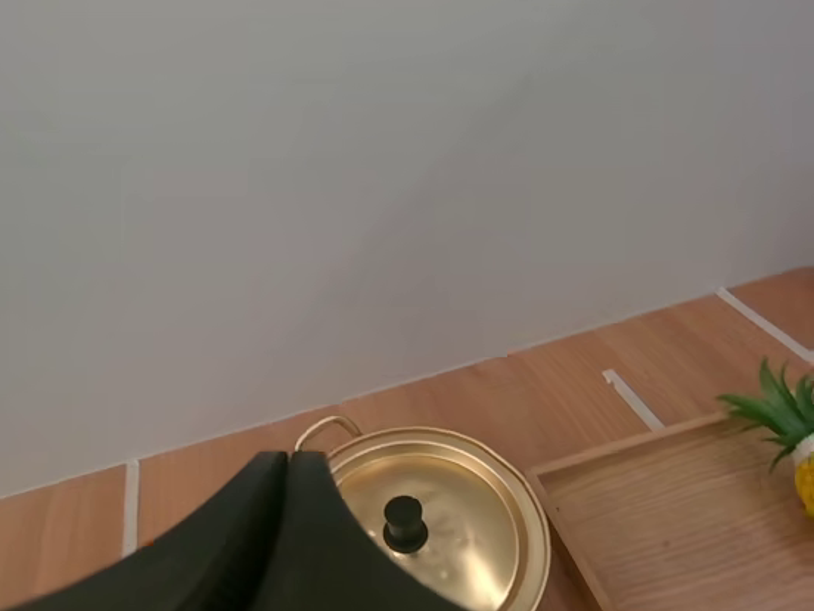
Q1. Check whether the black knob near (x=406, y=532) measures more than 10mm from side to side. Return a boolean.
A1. true

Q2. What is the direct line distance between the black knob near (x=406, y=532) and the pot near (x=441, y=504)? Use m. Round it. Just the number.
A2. 0.04

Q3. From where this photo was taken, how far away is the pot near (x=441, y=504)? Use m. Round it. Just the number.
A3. 0.38

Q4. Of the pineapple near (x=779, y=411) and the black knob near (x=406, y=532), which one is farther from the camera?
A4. pineapple

